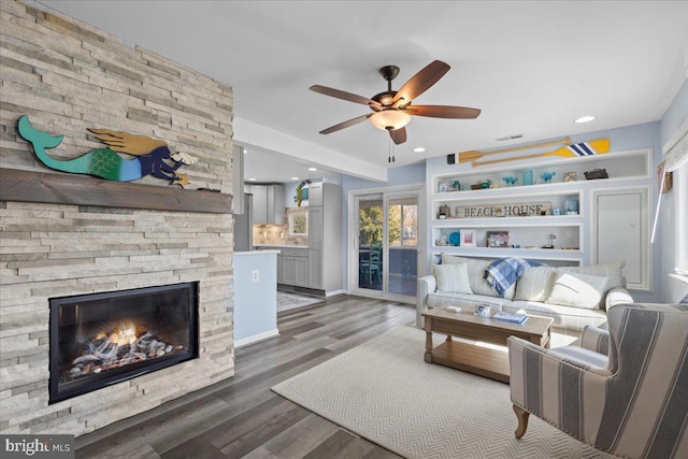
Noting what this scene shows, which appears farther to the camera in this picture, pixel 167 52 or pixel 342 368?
pixel 342 368

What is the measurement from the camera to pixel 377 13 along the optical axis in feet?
6.10

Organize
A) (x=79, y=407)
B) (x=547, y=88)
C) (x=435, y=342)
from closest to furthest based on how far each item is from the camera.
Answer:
(x=79, y=407) → (x=547, y=88) → (x=435, y=342)

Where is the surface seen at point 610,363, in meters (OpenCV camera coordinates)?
(1.29, 0.65, 1.55)

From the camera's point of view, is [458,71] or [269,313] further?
[269,313]

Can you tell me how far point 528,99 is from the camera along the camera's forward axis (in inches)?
118

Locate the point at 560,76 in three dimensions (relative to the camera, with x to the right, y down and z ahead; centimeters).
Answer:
(175, -123, 259)

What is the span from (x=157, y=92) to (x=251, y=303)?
229cm

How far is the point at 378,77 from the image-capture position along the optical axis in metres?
2.58

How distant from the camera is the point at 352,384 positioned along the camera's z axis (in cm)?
265

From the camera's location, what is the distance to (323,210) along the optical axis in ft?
20.6

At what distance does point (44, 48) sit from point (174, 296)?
1.74 meters

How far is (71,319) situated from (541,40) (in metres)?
3.51

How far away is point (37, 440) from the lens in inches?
70.9

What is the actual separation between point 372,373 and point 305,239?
4.91 metres

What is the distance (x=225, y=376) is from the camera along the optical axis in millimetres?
2750

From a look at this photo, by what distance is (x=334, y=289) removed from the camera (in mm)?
6500

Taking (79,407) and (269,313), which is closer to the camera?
(79,407)

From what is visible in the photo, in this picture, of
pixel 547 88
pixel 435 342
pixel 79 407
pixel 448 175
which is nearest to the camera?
pixel 79 407

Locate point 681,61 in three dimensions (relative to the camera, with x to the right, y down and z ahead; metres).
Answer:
(2.46, -1.23, 2.34)

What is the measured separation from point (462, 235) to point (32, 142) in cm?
484

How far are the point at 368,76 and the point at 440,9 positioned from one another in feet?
2.71

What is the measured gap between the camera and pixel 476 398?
2.43m
